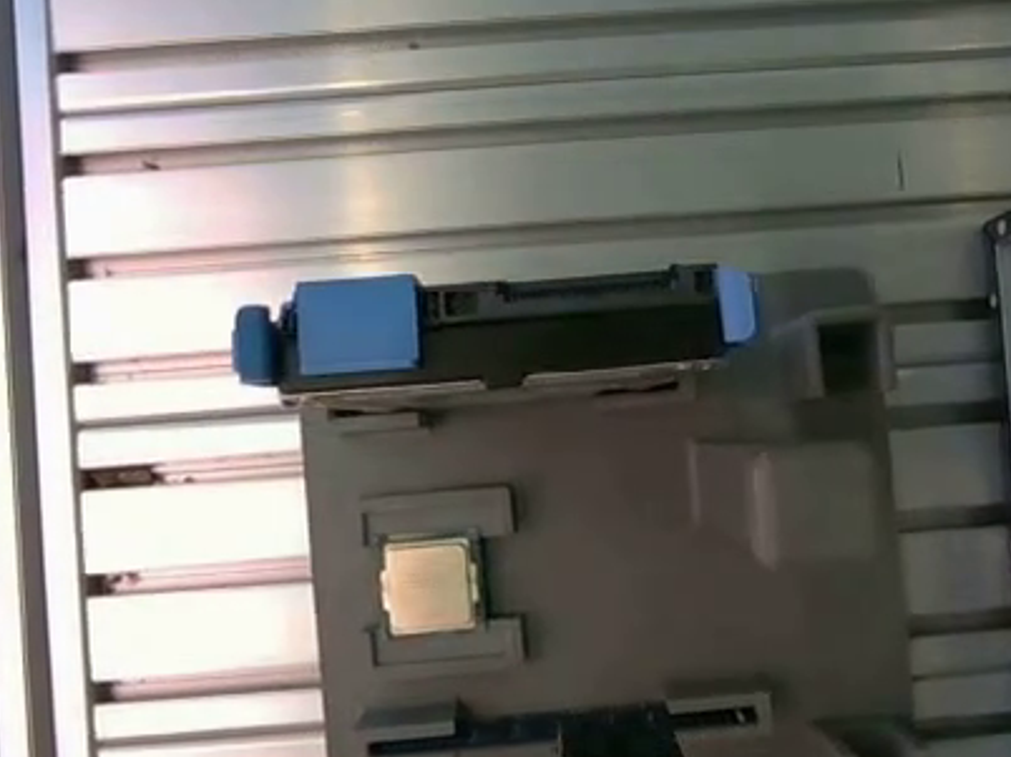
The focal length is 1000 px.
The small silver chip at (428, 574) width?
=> Around 1.3 in across.
